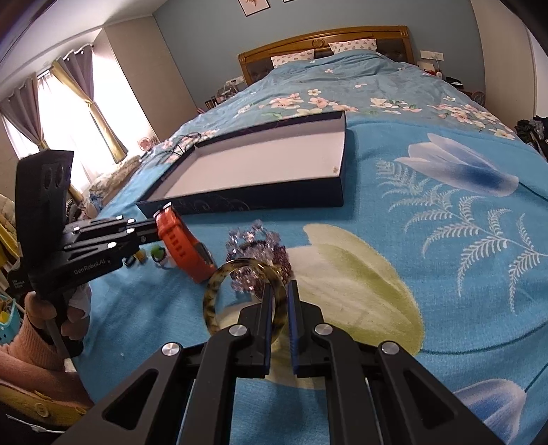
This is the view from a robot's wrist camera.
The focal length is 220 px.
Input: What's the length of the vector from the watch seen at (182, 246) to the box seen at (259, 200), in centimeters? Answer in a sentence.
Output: Taking depth into account, the watch seen at (182, 246) and the box seen at (259, 200) are 9 centimeters apart.
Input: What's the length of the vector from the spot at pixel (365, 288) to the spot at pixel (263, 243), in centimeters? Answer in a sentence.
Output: Taking depth into account, the spot at pixel (365, 288) and the spot at pixel (263, 243) are 8 centimeters apart.
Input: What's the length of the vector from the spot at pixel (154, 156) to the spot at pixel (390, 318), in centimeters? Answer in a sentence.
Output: Taking depth into account, the spot at pixel (154, 156) and the spot at pixel (390, 318) are 122 centimeters apart.
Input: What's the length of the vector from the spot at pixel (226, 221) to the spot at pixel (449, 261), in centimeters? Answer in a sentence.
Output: Taking depth into account, the spot at pixel (226, 221) and the spot at pixel (449, 261) are 21 centimeters apart.
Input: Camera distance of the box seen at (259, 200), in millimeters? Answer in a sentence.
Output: The distance from the camera to the box seen at (259, 200) is 208 millimeters.
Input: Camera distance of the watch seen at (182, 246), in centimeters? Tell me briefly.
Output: The watch seen at (182, 246) sits 14 centimeters from the camera.
